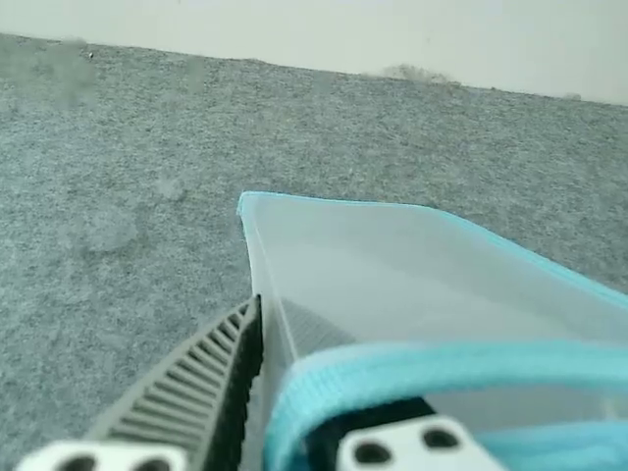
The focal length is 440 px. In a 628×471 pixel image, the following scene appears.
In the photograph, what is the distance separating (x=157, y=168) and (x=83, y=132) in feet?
0.25

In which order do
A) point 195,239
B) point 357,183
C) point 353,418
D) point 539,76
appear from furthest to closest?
1. point 539,76
2. point 357,183
3. point 195,239
4. point 353,418

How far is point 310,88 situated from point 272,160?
111 millimetres

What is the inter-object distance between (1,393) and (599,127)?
470 millimetres

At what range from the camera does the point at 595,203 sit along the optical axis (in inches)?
12.69

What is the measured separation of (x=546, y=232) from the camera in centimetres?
29.9

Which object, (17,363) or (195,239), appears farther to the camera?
(195,239)

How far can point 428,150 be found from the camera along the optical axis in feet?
1.16

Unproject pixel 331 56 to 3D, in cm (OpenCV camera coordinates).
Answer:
(1.8, -17.1, 42.1)

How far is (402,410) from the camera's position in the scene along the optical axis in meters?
0.09

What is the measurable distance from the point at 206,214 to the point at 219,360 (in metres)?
0.20

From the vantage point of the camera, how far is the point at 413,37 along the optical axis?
1.311 feet

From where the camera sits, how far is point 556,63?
1.318ft

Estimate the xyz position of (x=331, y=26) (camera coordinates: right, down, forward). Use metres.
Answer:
(0.017, -0.190, 0.401)

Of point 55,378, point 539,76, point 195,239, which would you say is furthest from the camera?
point 539,76

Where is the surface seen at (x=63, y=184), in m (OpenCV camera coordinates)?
(-0.168, -0.035, 0.301)

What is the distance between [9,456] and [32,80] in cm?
32.9

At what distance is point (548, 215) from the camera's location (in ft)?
1.02

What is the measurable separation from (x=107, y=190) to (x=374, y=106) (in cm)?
23.1

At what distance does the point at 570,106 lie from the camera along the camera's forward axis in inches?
16.22

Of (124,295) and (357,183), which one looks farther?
(357,183)

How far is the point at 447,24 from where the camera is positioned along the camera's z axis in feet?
1.27

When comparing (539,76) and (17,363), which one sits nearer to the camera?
(17,363)
